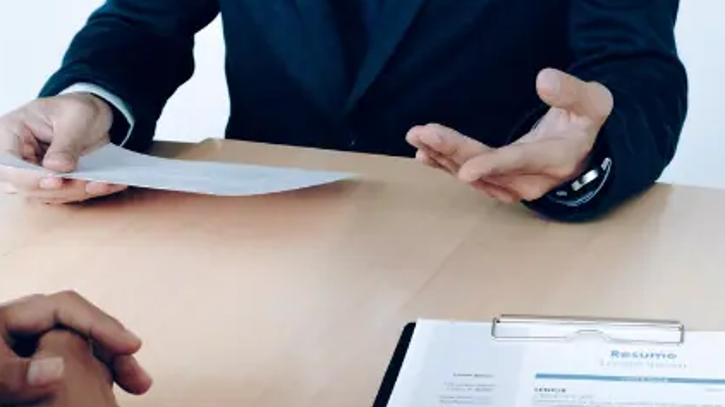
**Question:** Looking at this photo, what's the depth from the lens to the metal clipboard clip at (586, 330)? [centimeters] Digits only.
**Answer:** 116.2

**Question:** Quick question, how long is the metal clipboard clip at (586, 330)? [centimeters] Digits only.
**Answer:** 12.2

